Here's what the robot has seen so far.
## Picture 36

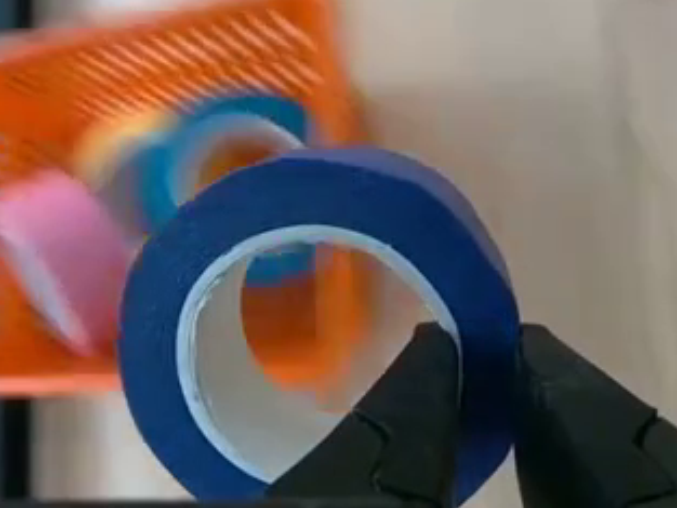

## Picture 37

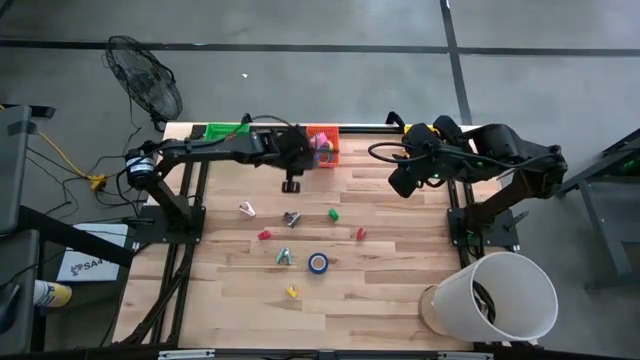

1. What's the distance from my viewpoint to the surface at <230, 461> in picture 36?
110 mm
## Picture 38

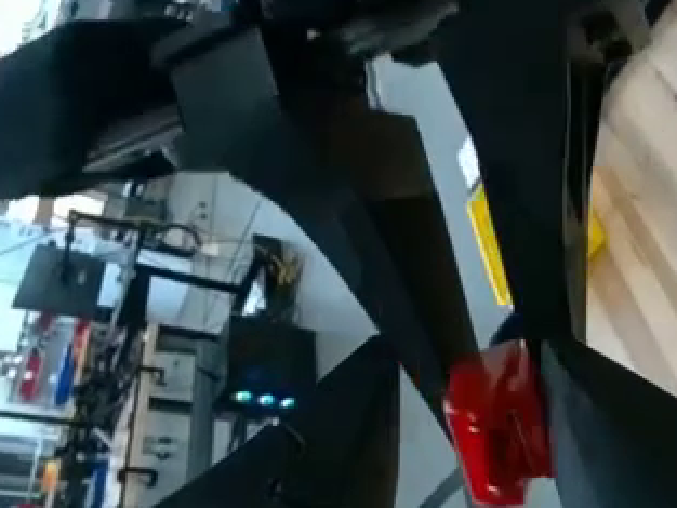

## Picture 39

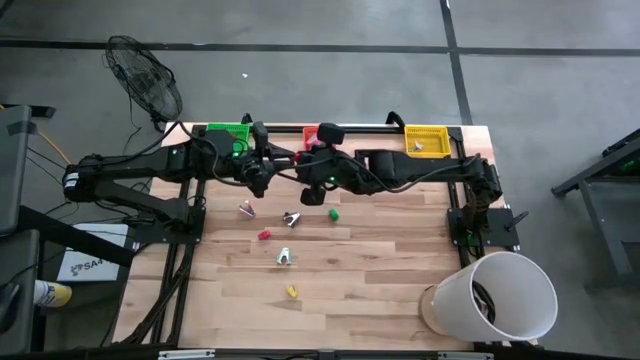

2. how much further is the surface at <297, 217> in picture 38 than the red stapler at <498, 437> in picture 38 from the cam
23 mm
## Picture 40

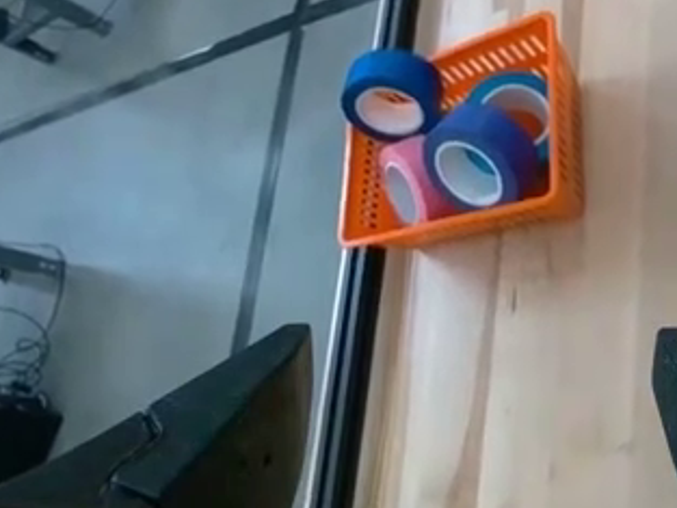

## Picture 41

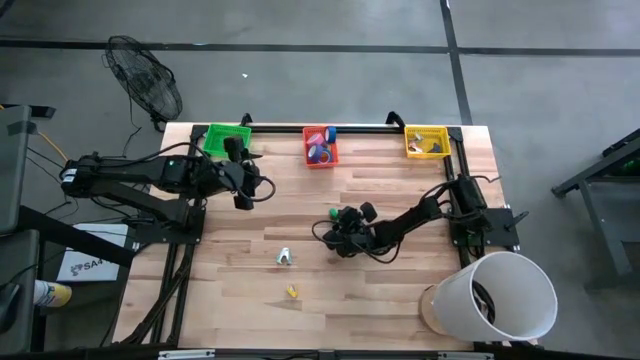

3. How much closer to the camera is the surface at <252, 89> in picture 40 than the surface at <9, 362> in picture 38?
1928 mm
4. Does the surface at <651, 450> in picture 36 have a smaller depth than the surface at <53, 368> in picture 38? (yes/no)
yes
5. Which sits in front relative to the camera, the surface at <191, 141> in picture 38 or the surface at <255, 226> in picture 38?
the surface at <191, 141> in picture 38
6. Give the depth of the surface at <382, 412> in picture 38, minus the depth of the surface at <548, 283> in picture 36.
-139 mm
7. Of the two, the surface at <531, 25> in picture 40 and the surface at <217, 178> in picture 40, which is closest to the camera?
the surface at <531, 25> in picture 40
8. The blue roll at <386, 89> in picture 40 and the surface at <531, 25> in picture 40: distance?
93 mm
